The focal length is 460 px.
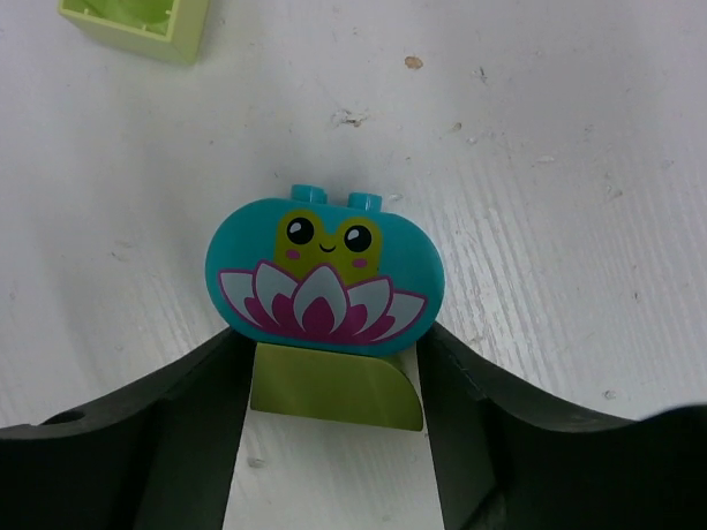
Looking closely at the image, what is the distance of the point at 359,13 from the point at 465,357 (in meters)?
0.11

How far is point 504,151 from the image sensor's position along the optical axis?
0.485 feet

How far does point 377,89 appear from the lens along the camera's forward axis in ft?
0.48

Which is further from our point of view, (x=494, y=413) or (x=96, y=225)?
(x=96, y=225)

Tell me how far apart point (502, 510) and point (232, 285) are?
0.07m

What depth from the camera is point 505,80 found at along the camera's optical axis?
14.6 centimetres

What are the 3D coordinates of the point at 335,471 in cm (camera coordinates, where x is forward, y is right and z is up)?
(15.7, -0.6, -7.2)

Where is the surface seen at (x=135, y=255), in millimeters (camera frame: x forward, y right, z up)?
(149, -72, 3)

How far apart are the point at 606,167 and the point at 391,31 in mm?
82

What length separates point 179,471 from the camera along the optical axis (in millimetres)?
84

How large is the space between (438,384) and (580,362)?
7.3cm

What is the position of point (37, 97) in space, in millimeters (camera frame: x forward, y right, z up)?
(144, -101, 53)

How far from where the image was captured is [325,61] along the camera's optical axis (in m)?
0.14

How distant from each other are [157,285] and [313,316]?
2.64 inches

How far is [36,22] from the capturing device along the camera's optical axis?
0.14 meters

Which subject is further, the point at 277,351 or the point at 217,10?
the point at 217,10

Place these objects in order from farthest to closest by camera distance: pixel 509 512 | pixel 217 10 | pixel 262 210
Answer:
pixel 217 10, pixel 262 210, pixel 509 512

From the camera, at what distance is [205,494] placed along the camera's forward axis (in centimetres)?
9.8

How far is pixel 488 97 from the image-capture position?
146mm

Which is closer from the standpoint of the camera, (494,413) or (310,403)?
(494,413)

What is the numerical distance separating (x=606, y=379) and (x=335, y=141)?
0.12 metres

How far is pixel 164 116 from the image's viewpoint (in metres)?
0.14

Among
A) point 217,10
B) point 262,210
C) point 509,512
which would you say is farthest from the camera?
point 217,10
